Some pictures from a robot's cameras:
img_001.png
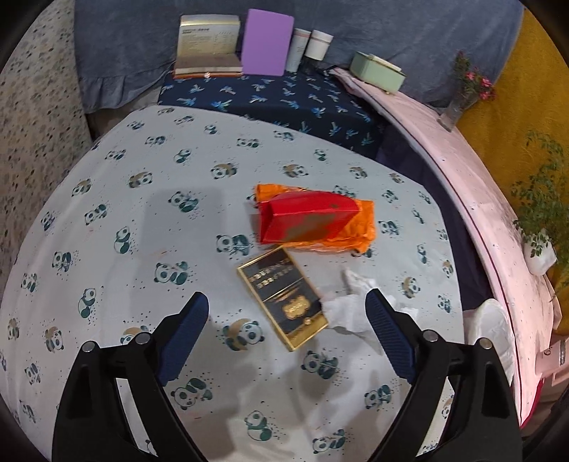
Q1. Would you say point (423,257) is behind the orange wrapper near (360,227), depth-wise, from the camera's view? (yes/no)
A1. yes

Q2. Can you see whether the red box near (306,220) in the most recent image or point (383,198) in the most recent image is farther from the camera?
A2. point (383,198) in the most recent image

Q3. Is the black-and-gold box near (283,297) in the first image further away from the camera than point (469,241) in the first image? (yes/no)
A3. no

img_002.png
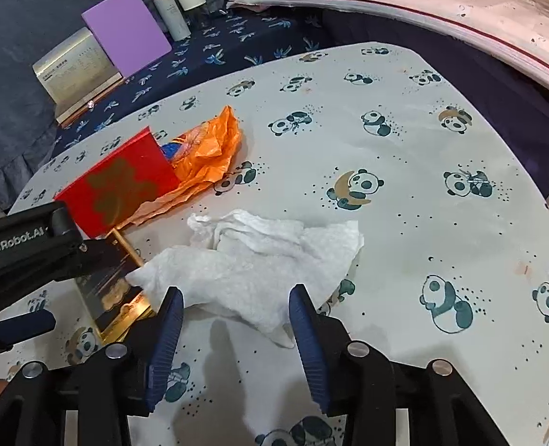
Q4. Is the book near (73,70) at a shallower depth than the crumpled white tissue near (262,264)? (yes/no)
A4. no

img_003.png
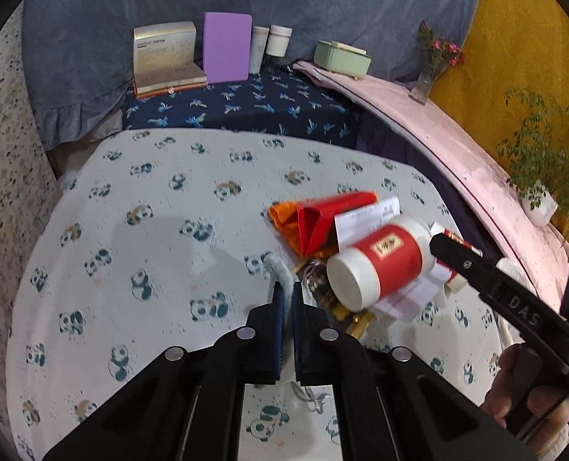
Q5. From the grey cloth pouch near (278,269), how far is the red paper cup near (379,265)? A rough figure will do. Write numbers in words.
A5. nine centimetres

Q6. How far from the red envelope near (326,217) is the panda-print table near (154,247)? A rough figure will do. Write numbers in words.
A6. eighteen centimetres

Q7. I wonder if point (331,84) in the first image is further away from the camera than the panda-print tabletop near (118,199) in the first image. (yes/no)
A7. yes

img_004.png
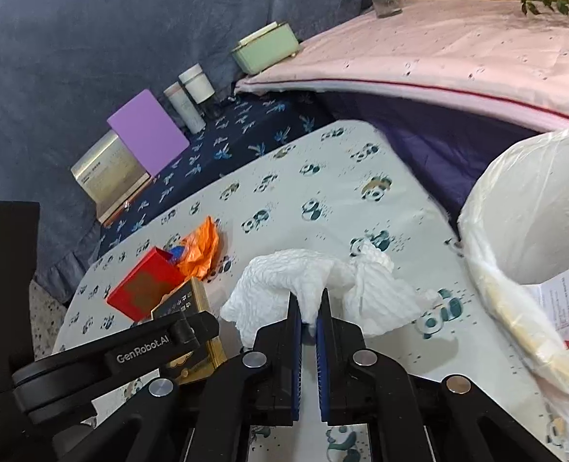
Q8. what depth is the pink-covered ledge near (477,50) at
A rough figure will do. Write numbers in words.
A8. thirty-four centimetres

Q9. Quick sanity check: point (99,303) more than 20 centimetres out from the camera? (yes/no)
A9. yes

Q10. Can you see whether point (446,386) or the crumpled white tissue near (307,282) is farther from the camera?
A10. the crumpled white tissue near (307,282)

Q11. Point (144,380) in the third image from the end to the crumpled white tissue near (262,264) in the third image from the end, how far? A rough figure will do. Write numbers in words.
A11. nine centimetres

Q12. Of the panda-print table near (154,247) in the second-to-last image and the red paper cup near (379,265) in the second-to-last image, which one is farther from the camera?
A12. the panda-print table

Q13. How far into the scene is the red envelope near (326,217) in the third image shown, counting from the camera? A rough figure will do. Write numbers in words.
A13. twenty centimetres

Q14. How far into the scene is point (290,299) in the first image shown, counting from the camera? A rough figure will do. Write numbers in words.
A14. twenty centimetres

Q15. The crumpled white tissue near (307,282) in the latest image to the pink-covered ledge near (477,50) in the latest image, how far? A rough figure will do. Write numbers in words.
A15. forty-seven centimetres

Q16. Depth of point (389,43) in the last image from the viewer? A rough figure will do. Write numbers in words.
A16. fifty-three centimetres

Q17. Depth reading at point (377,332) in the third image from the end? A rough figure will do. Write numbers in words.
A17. thirteen centimetres

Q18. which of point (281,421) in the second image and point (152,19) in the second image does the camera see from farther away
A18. point (152,19) in the second image

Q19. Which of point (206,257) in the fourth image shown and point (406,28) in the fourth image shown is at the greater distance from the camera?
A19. point (406,28) in the fourth image shown

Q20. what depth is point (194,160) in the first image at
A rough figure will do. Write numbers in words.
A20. twenty-eight centimetres

